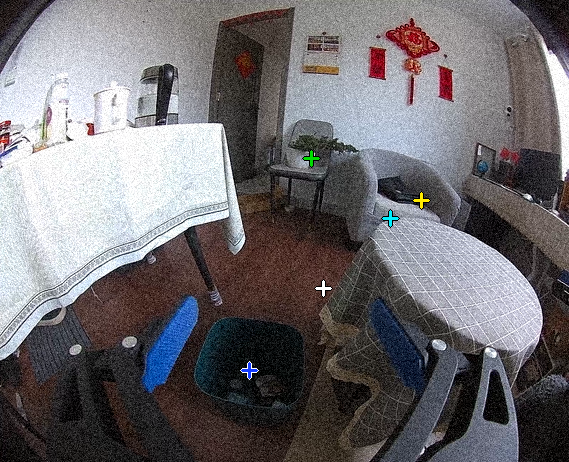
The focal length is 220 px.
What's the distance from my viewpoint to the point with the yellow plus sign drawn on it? Approximately 1303 mm
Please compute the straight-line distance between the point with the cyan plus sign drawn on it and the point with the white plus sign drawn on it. Approximately 576 mm
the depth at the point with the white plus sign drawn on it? Approximately 1066 mm
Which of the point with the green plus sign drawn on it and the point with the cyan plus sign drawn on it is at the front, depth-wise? The point with the cyan plus sign drawn on it
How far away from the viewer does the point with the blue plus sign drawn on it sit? Approximately 603 mm
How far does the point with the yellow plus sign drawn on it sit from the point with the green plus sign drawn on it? Approximately 870 mm
